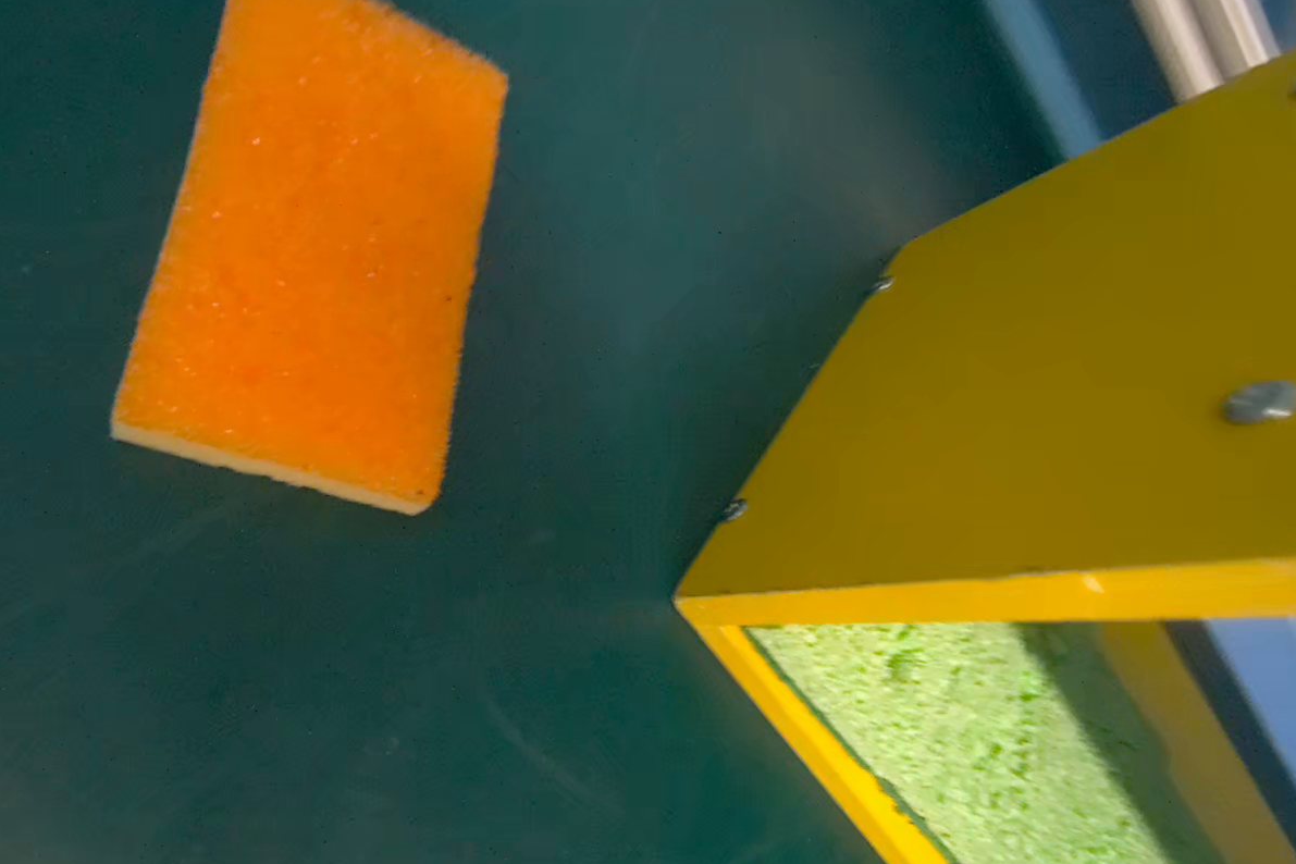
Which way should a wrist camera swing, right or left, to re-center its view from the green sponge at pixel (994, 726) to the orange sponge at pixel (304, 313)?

left

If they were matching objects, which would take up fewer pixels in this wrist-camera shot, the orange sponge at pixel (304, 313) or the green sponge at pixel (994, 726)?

the green sponge

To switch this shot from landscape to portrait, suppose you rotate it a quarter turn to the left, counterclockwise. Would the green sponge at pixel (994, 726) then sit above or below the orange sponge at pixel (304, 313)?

above

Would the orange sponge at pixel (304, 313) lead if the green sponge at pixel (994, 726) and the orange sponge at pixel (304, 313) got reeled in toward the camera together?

yes

